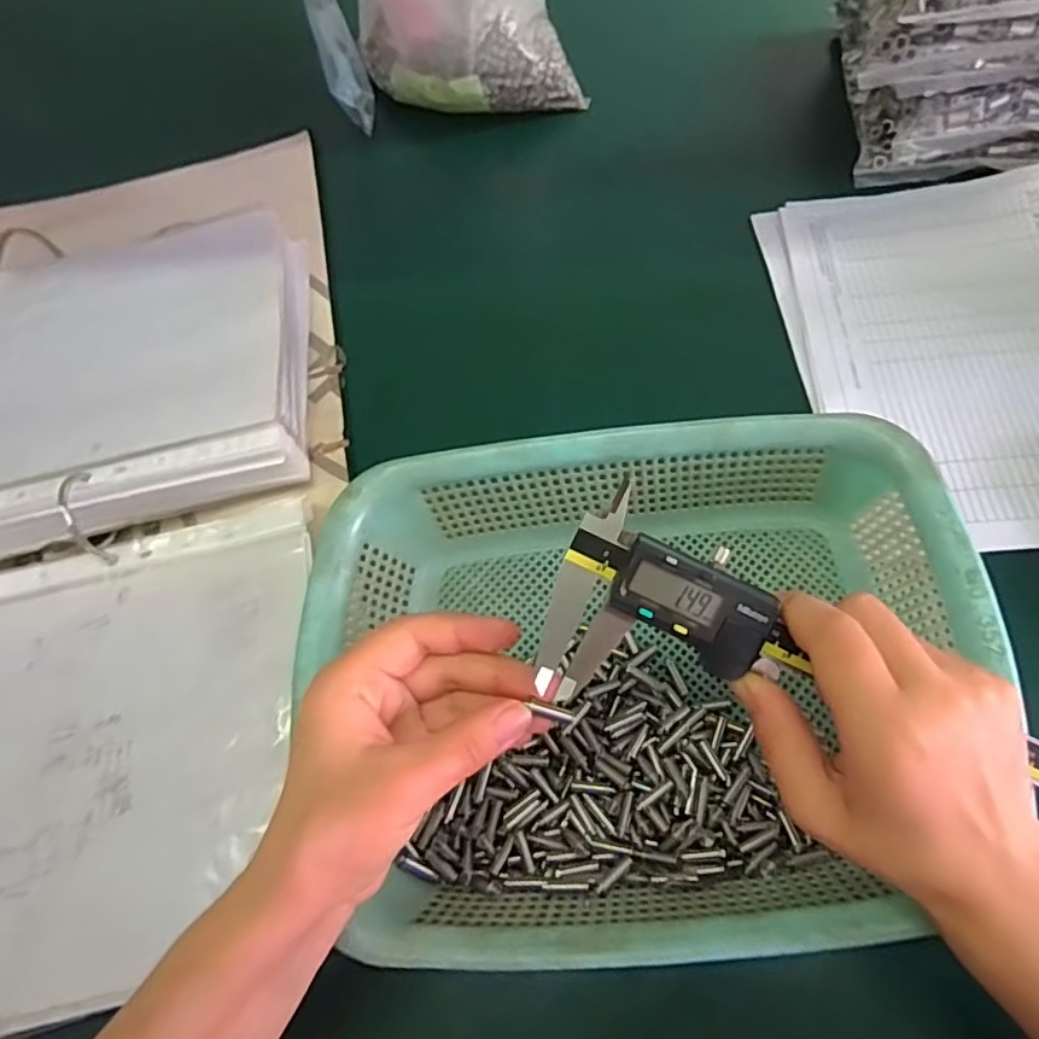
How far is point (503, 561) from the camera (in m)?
0.27
